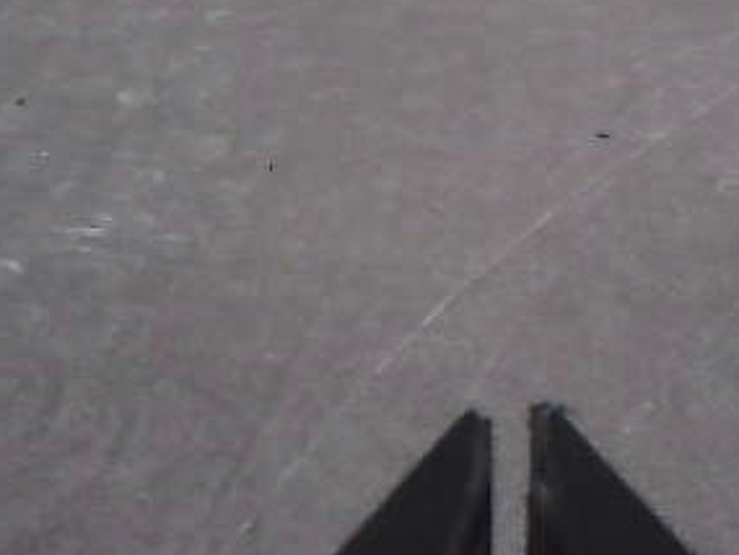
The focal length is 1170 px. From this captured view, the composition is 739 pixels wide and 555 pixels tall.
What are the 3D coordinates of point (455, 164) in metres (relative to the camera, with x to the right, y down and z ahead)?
(0.032, -0.042, 0.438)

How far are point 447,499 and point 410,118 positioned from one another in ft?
1.219

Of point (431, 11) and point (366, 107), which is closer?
point (366, 107)

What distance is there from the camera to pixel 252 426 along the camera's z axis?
0.322 metres

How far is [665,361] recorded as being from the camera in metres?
0.344

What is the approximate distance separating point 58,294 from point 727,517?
205 millimetres

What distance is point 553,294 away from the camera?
372mm

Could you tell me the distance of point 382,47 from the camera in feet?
1.702

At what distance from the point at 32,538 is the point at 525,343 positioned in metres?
0.143

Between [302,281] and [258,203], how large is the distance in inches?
1.92

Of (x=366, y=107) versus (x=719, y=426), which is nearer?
(x=719, y=426)

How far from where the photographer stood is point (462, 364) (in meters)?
0.343

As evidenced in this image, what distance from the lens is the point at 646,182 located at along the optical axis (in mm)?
430

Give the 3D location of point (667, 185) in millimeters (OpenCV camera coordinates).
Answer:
(111, -34, 429)

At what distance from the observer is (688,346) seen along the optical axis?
0.351 metres

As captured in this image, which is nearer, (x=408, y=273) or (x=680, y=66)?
(x=408, y=273)

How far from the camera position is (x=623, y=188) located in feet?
1.397

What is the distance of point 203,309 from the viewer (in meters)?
0.363

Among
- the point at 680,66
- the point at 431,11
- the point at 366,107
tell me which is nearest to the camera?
the point at 366,107

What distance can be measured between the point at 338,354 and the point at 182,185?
108 millimetres

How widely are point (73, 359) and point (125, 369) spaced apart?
0.016 metres

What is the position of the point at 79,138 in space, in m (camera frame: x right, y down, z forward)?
(-0.106, -0.052, 0.445)

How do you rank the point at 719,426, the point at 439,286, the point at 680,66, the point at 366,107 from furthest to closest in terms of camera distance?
1. the point at 680,66
2. the point at 366,107
3. the point at 439,286
4. the point at 719,426
